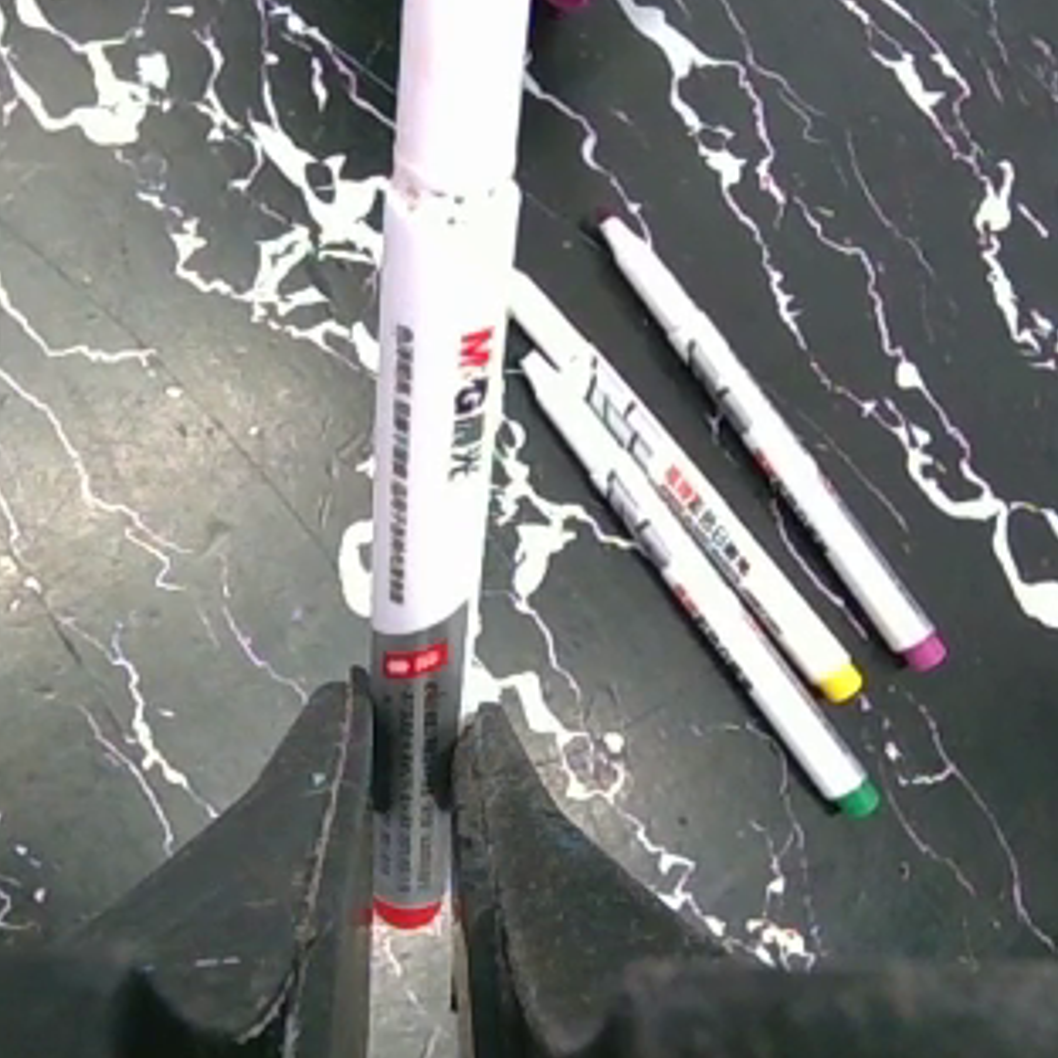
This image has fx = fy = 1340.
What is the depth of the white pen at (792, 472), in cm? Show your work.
True size ≈ 12.9 cm
Endpoints: (606, 216), (932, 666)
Apparent size = √((932 - 606)² + (666 - 216)²) = 556 px
Distance from the camera = focal length × true size / apparent size = 1340 × 12.9 / 556 = 31.1 cm
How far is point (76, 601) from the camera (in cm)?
25.8
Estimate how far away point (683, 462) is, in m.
0.30
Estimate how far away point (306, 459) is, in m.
0.28
